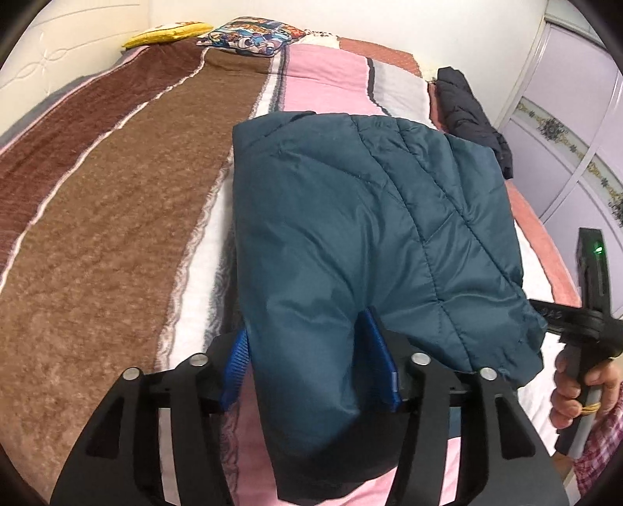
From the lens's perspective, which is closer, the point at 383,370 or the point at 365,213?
the point at 383,370

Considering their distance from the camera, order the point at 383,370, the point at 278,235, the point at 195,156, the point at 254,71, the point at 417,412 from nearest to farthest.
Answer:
the point at 417,412
the point at 383,370
the point at 278,235
the point at 195,156
the point at 254,71

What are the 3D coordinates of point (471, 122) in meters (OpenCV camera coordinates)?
(0.680, -0.558, 0.726)

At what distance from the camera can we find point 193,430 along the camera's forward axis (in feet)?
0.15

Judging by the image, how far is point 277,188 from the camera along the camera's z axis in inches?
5.99

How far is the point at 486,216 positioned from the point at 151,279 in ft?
0.95

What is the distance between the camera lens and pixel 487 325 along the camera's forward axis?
12.1 centimetres

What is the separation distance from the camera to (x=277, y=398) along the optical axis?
97 millimetres

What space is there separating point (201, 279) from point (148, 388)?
0.15 m

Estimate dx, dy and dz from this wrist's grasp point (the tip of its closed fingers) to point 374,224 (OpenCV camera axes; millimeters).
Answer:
(39, -54, 10)

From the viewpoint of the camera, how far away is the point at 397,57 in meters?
0.91

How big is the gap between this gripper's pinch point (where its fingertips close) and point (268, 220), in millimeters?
62

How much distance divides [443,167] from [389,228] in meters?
0.09

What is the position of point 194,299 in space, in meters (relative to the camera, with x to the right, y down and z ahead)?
(-0.099, 0.038, 0.188)

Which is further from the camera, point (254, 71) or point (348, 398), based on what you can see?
point (254, 71)

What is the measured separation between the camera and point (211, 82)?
542mm

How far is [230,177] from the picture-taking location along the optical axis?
291 mm

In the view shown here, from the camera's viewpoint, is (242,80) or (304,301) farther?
(242,80)

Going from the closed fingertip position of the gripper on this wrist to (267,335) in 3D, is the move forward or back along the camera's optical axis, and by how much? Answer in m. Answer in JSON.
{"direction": "back", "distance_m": 0.023}

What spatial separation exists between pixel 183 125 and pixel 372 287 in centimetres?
42.3

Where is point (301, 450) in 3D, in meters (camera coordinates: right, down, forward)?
(-0.004, 0.090, 0.085)

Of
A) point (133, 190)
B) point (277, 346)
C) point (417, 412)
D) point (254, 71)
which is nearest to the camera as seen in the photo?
point (417, 412)

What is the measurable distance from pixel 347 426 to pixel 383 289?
79 mm

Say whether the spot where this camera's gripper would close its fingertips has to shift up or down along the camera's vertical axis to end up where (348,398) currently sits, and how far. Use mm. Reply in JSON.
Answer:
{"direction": "down", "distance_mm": 29}

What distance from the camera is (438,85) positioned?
2.812 feet

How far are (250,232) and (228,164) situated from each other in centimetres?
20.8

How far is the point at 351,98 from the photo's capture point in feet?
2.29
